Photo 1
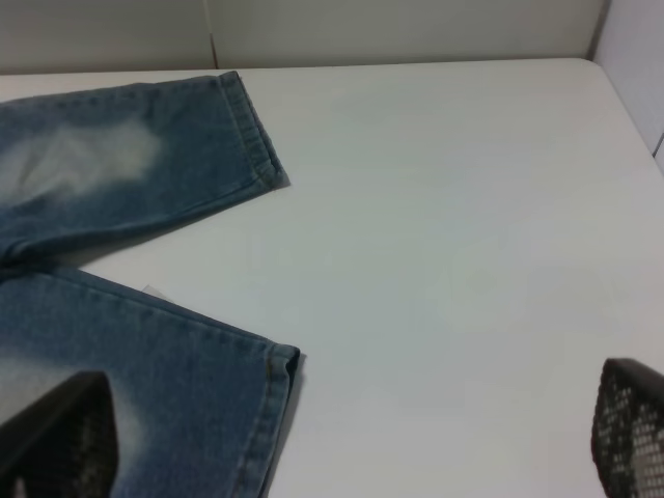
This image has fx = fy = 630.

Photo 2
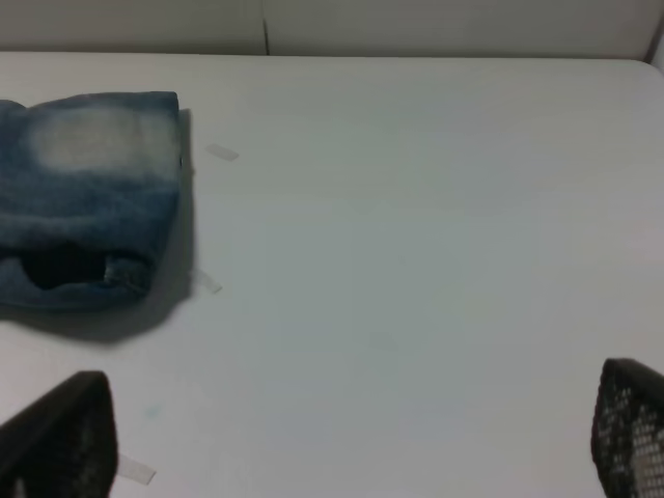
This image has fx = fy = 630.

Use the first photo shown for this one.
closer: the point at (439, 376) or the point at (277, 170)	The point at (439, 376).
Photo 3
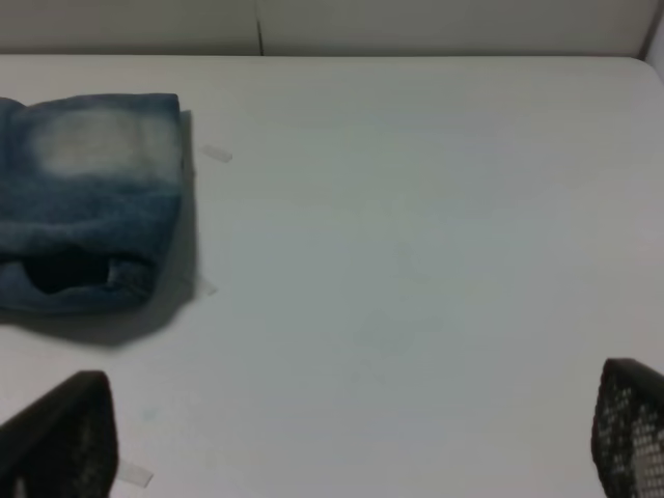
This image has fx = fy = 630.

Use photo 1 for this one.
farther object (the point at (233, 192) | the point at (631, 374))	The point at (233, 192).
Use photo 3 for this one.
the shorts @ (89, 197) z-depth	467 mm.
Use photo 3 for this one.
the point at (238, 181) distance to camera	547 mm.
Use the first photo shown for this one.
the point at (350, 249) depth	505 mm.
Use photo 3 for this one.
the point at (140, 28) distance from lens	659 mm.
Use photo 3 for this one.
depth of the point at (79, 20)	654 mm.
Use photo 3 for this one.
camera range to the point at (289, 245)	498 mm.
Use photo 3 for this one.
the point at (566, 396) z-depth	414 mm.
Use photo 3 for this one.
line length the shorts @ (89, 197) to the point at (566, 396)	361 mm.
